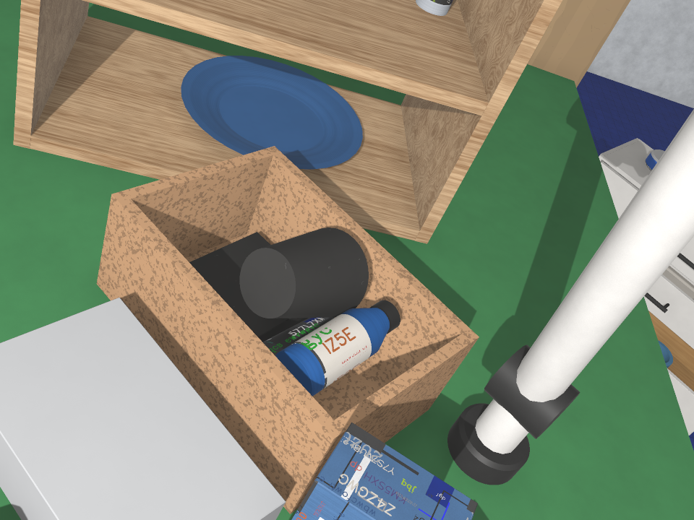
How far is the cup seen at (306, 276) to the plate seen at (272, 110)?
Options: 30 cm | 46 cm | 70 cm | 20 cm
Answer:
46 cm
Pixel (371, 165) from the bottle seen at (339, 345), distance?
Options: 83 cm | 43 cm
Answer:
43 cm
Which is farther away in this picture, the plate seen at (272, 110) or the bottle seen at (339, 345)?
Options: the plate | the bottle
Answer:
the plate
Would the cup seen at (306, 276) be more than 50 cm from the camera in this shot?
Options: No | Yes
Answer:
Yes
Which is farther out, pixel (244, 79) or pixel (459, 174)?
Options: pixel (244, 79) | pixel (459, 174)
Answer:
pixel (244, 79)
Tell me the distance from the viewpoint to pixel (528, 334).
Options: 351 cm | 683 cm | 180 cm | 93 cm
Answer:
93 cm
